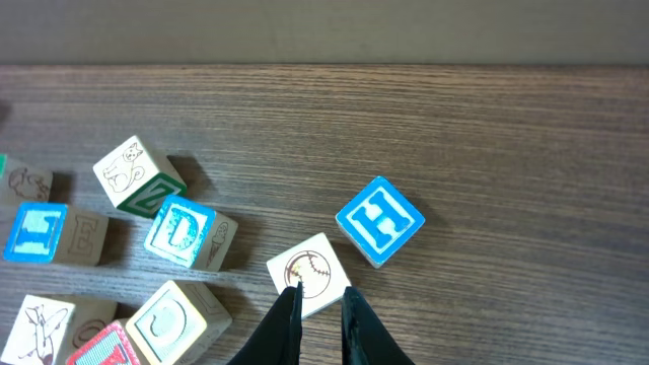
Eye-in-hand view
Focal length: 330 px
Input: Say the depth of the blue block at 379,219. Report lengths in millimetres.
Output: about 149 mm
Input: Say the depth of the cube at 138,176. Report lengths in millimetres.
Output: about 171 mm
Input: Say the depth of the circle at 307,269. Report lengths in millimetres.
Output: about 145 mm
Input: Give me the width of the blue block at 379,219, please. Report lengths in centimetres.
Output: about 3.0 cm
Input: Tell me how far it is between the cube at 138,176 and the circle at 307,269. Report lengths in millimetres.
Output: about 102 mm
